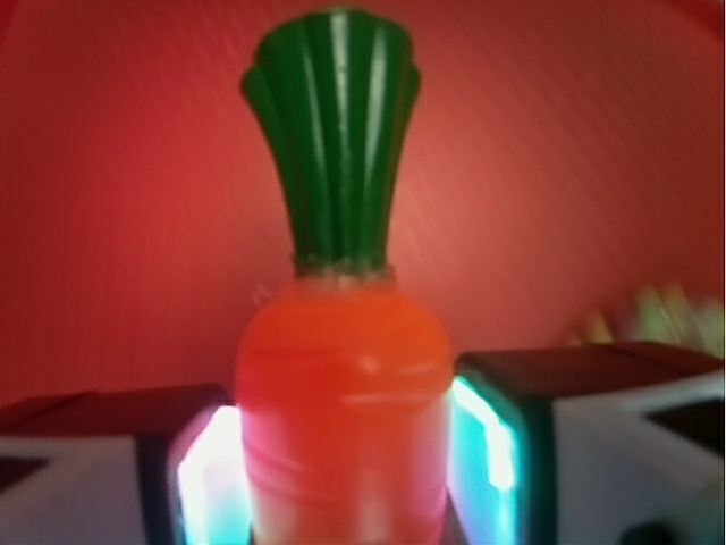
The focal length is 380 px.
Prompt: How far away from the viewer does the surface at column 472, row 317 sit?
[A] 13.8 cm
[B] 8.6 cm
Response: A

Prompt: What is the distance between the camera and the surface at column 574, row 295?
[A] 4.5 cm
[B] 7.9 cm
[C] 13.9 cm
[D] 2.5 cm
Response: C

Prompt: For this image, determine the depth of the surface at column 505, row 312.
[A] 4.7 cm
[B] 13.9 cm
[C] 8.1 cm
Response: B

Prompt: Tell me how far into the scene the surface at column 555, row 151 sits, measured from the camera.
[A] 8.5 cm
[B] 13.7 cm
Response: B

Prompt: What's the range from the camera to the surface at column 428, row 219?
[A] 6.8 cm
[B] 1.7 cm
[C] 3.4 cm
[D] 13.7 cm
Response: D

Prompt: What's the depth to the surface at column 614, row 185?
[A] 24.8 cm
[B] 44.7 cm
[C] 80.5 cm
[D] 13.8 cm
Response: D

